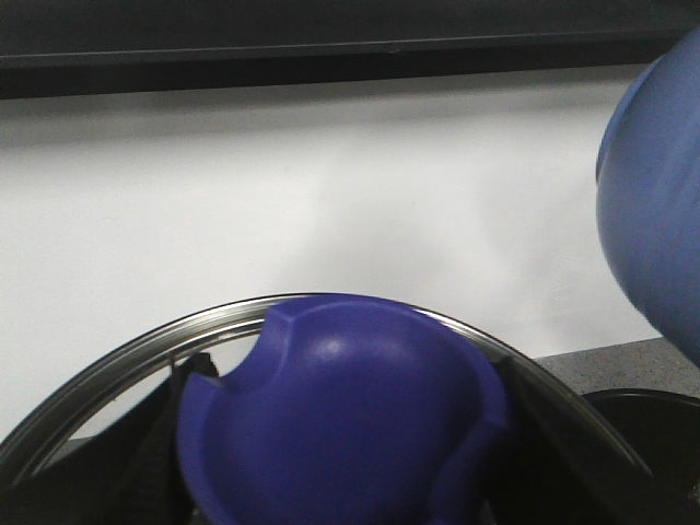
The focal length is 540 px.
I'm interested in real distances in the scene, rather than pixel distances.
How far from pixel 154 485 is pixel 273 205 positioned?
340mm

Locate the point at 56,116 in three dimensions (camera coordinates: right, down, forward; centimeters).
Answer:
(-18.9, -8.0, 35.0)

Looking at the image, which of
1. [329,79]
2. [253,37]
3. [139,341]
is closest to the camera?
[139,341]

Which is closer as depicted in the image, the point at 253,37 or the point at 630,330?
the point at 253,37

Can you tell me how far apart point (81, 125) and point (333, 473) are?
0.331m

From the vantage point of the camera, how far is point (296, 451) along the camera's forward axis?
99 mm

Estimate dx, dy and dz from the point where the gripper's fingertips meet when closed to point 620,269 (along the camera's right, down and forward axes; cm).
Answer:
(9.7, -2.3, 7.9)

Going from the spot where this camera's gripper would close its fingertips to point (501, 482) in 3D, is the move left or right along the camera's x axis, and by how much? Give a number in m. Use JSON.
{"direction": "right", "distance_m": 0.028}

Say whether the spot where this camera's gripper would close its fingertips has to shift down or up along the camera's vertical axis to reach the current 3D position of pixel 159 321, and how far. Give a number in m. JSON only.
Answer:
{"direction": "down", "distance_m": 0.031}

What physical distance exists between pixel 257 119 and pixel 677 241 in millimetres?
284

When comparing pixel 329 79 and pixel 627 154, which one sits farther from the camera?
pixel 329 79

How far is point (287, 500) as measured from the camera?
0.306ft

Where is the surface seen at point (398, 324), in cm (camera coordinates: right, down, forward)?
(1.0, 1.8, 11.7)

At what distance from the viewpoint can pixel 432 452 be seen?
0.101 m

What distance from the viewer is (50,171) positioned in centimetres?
36.4

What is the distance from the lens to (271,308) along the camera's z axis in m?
0.115

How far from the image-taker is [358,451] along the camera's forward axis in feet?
0.337

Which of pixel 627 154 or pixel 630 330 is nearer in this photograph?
pixel 627 154

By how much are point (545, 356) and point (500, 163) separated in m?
0.227

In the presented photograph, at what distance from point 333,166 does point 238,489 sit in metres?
0.337

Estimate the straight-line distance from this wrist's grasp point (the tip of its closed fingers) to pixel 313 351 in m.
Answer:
0.013

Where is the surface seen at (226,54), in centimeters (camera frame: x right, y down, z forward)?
(-6.6, -9.9, 28.8)

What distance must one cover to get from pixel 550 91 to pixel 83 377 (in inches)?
15.51

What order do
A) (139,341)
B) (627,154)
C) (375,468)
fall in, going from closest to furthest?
(375,468) < (139,341) < (627,154)

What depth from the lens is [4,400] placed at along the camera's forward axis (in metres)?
0.438

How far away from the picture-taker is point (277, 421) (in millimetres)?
100

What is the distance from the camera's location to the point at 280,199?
0.411m
